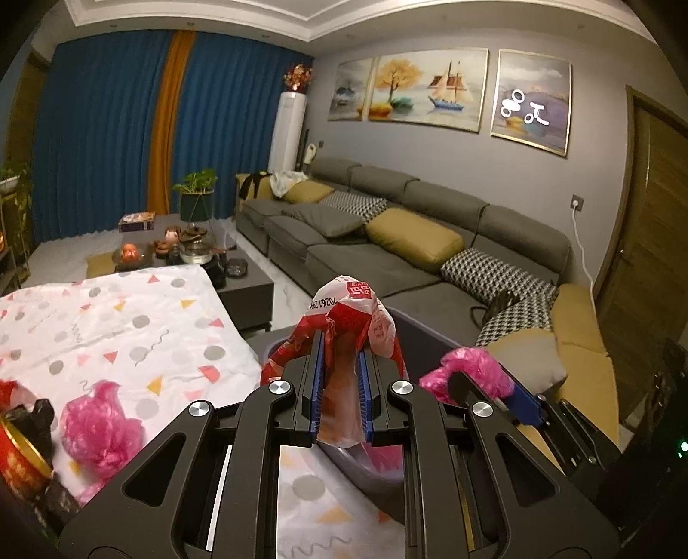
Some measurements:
Seen from the camera, the spot at [246, 110] lies at a depth of 8.7 feet.
Subtracting the depth of the spot at [490, 458] from that of the spot at [143, 119] gives 6.0 feet.
Relative to the camera, the spot at [333, 370] sits at a depth of 0.4 feet.
The estimated depth of the spot at [521, 297] from the camera is 3.4 feet.
Measured from the camera, the spot at [144, 186] is 7.3 feet away.
